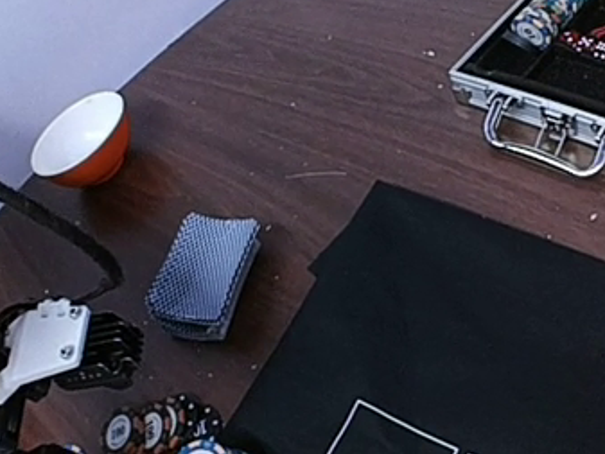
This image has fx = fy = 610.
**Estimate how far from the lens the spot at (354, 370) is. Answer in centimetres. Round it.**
It's 38 centimetres away.

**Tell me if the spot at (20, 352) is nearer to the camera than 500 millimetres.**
Yes.

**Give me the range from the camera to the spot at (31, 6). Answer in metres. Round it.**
0.69 metres from the camera.

